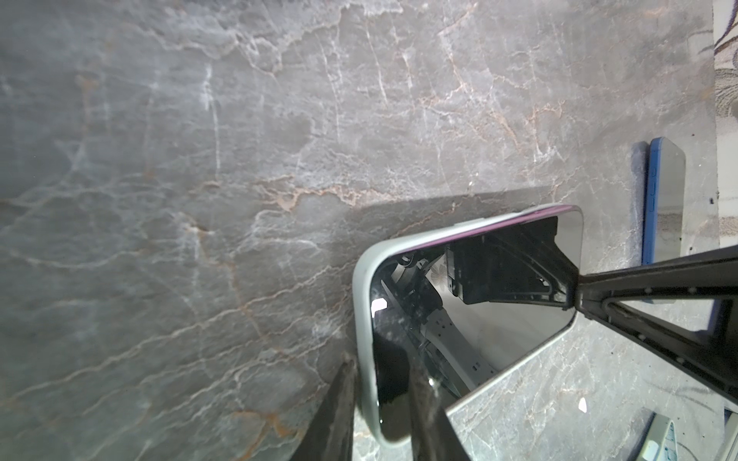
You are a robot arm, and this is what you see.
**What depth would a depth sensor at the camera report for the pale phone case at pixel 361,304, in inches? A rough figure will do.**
approx. 3 inches

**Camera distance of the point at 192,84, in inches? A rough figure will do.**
approx. 3 inches

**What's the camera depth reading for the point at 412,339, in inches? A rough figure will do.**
approx. 4 inches

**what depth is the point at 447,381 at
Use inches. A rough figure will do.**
approx. 4 inches

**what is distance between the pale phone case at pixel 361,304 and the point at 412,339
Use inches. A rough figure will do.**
approx. 1 inch

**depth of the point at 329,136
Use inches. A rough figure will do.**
approx. 4 inches

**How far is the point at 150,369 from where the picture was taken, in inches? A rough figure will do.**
approx. 3 inches

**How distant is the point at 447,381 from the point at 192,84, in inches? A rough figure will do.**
approx. 5 inches

